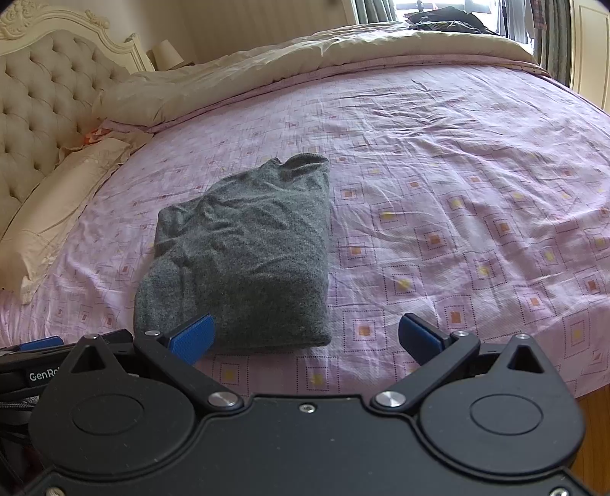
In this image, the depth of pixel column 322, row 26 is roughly 173.3 centimetres.
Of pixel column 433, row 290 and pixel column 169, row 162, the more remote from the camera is pixel column 169, row 162.
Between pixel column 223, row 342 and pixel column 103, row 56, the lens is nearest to pixel column 223, row 342.
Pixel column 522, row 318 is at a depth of 18.5 centimetres.
